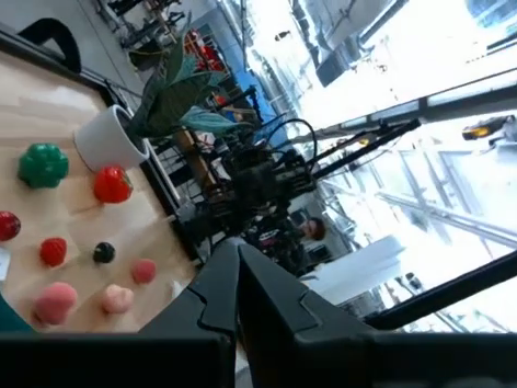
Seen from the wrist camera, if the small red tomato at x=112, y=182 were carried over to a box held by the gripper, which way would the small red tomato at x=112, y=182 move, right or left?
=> Right.
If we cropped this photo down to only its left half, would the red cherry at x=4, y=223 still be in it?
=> Yes.
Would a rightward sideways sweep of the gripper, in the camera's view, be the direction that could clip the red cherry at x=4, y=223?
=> No.
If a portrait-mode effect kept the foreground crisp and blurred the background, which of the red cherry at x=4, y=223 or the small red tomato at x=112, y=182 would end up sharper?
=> The red cherry.
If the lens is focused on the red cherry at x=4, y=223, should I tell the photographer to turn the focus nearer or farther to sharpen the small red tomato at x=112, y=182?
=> Farther.
